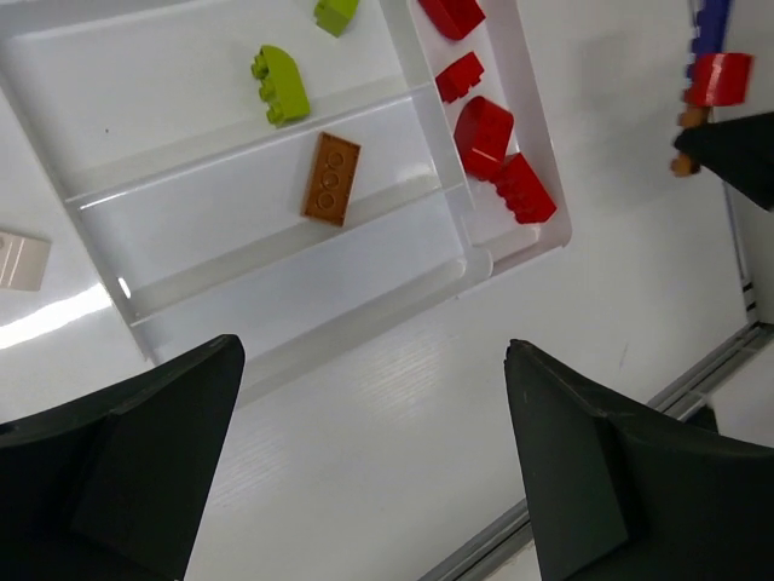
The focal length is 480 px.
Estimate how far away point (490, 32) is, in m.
0.413
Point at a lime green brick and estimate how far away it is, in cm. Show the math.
Location: (283, 91)
Edge pixels: (265, 45), (292, 120)
Apparent size = sqrt((292 - 265)^2 + (120 - 45)^2) = 80 px
Actual size ≈ 5.0 cm
Distance = focal length * actual size / apparent size = 480 * 5.0 / 80 = 30.0 cm
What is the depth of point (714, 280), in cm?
58.5
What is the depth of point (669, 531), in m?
0.062
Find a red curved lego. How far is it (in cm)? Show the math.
Location: (455, 18)
Edge pixels: (431, 20), (483, 20)
Apparent size = 483 - 431 = 52 px
Actual size ≈ 4.3 cm
Distance = focal length * actual size / apparent size = 480 * 4.3 / 52 = 39.7 cm
